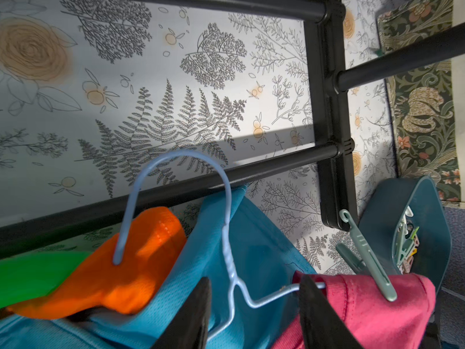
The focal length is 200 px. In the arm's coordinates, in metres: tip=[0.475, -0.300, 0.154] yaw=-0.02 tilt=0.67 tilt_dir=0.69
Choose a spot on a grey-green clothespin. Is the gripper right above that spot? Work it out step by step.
Grey-green clothespin: pixel (369, 259)
Spot straight below the gripper: (226, 256)
Offset right in the image ≈ 0.132 m
Offset up in the image ≈ -0.027 m
Image right, in the arm's axes = (cos(yaw), sin(yaw)) = (cos(-0.02), sin(-0.02)) = (1.000, -0.020)
Image up, in the arm's axes = (-sin(yaw), cos(yaw)) = (0.020, 1.000)
Move = offset right × image right + offset up × image up = 0.132 × (1.000, -0.020) + (-0.027) × (0.020, 1.000) = (0.131, -0.030) m
Target = tip + move = (0.475, -0.300) + (0.131, -0.030) = (0.606, -0.330) m
Distance to move = √(0.131² + (-0.030)²) = 0.134 m
Lined up (within 0.02 m)? 0.134 ≥ 0.02, so no
